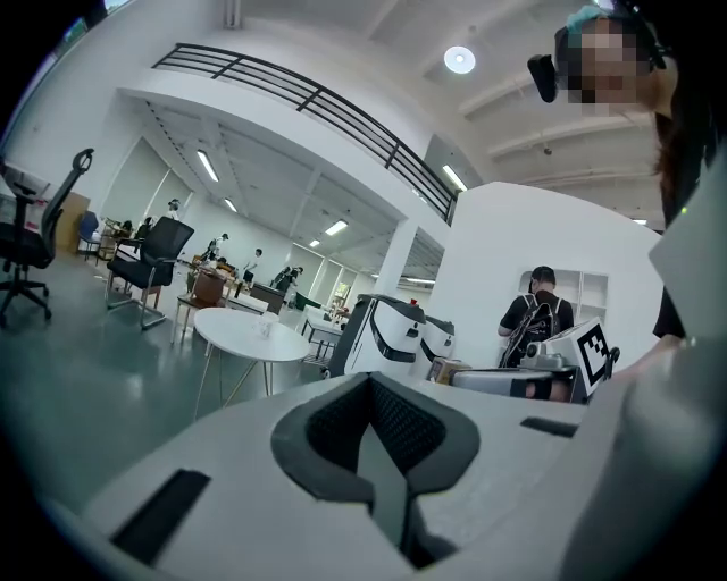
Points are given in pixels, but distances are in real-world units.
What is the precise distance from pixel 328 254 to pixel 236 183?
347.5 centimetres

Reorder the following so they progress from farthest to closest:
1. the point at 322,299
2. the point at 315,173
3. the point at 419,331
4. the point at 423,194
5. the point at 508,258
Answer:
the point at 322,299 → the point at 423,194 → the point at 315,173 → the point at 508,258 → the point at 419,331

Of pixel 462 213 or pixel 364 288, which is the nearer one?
pixel 462 213

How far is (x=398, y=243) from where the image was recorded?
2528 mm

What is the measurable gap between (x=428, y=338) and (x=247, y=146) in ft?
13.473

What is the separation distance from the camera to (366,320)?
1.606m

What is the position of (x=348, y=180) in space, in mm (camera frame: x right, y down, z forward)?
(-237, -1474, 2118)

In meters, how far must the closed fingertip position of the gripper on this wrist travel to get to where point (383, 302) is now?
1.469

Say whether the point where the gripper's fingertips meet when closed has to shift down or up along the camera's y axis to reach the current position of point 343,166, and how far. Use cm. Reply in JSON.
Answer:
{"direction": "up", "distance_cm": 162.9}

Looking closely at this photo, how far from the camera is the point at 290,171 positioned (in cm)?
263.5

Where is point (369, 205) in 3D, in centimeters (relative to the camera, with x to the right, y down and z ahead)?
(7.9, -155.5, 304.0)

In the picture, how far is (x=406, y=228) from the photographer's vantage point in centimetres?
250.6

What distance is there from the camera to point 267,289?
3.675m

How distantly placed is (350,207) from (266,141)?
76.82 inches

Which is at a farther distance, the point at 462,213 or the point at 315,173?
the point at 462,213

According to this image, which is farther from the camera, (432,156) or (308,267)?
(308,267)

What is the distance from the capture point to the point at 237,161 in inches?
101.41

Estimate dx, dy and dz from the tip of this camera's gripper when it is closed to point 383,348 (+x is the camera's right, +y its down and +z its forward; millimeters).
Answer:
(147, 472, 1326)

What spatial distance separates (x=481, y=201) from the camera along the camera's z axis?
8.654ft

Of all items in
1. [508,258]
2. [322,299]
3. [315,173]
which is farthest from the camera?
[322,299]

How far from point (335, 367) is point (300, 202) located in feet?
12.409

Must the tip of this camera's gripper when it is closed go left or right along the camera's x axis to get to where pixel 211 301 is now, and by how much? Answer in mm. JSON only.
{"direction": "left", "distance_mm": 1386}

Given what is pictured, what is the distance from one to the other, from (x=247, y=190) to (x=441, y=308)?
5.542 metres

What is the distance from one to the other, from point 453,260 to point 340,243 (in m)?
3.759

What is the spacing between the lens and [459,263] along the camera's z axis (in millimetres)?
2596

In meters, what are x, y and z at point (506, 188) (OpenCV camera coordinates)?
(2.492, -1.774, 2.287)

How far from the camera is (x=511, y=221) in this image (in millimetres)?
2053
